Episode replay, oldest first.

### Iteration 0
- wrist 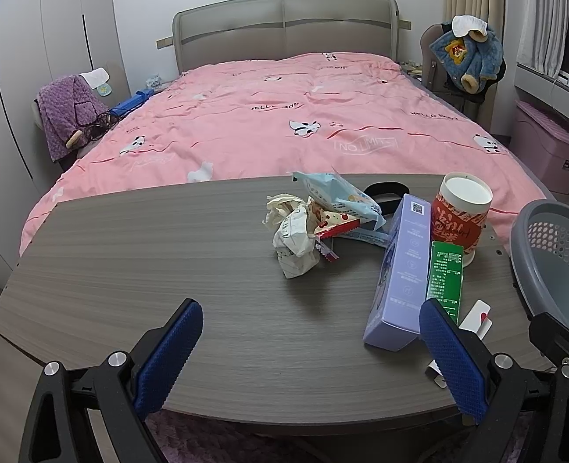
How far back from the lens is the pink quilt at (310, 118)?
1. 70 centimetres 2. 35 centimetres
1

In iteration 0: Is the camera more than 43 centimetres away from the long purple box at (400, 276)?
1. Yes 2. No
2

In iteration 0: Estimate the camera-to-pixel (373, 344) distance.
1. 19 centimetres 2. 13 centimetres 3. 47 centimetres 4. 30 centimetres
1


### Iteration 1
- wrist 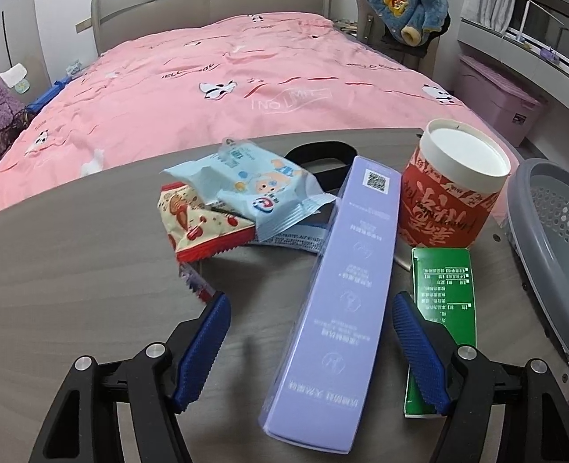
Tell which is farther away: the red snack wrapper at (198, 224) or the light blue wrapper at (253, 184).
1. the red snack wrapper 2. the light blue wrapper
2


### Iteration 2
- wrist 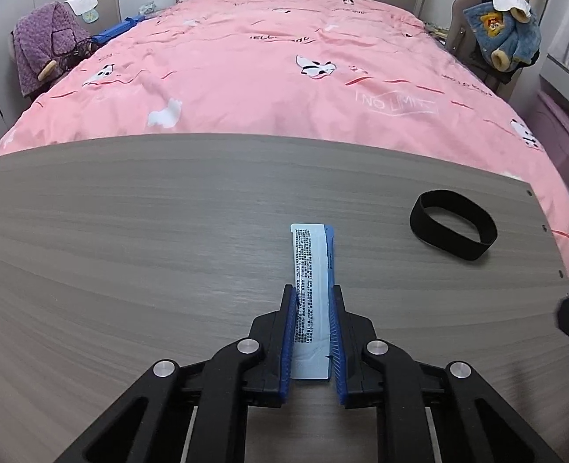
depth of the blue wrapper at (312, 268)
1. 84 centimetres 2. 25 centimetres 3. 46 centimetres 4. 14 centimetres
4

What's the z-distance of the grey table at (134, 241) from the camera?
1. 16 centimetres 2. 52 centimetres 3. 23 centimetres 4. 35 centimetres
1

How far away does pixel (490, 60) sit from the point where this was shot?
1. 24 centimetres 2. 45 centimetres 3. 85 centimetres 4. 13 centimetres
3

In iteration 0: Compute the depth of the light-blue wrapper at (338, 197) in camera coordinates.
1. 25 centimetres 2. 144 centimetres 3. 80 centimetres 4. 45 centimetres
1

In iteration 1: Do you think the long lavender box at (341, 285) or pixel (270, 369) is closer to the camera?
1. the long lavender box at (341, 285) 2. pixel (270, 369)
1


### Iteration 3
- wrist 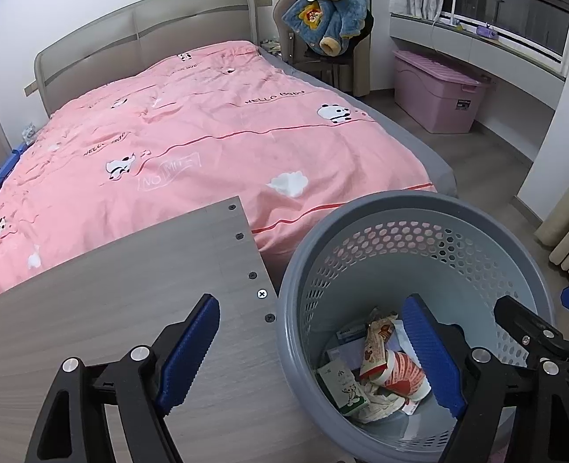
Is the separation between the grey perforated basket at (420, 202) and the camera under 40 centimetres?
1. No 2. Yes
2

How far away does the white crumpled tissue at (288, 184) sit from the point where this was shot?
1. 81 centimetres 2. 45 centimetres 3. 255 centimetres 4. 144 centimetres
2

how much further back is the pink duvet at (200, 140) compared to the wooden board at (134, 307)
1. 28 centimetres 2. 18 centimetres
1

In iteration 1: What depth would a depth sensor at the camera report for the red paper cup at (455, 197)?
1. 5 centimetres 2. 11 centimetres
2

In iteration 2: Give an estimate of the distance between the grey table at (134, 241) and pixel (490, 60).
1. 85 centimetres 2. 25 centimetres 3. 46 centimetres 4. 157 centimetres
4

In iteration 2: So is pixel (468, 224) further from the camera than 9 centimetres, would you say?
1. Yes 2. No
1

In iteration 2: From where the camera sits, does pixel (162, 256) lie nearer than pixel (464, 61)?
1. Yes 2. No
1

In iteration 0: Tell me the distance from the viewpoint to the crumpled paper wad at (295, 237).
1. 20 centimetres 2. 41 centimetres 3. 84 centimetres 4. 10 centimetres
1

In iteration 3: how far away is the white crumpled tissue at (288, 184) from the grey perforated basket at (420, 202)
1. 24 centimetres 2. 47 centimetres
1

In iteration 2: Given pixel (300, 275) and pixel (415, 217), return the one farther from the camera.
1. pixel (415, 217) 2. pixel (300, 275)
1

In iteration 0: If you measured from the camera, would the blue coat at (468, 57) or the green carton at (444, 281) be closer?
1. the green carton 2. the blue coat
1

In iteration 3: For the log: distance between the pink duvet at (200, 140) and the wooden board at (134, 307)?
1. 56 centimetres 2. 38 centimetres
2

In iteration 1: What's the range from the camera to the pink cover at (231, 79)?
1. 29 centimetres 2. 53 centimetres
2

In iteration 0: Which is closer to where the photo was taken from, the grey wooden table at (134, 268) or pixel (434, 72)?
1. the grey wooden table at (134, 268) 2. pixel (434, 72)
1

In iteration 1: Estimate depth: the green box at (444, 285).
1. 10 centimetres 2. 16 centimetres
1

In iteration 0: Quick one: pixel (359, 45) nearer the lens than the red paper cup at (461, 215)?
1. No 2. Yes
1

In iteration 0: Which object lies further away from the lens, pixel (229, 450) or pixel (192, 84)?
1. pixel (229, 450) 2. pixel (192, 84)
2

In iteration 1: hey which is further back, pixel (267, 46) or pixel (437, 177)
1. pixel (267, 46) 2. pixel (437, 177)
1

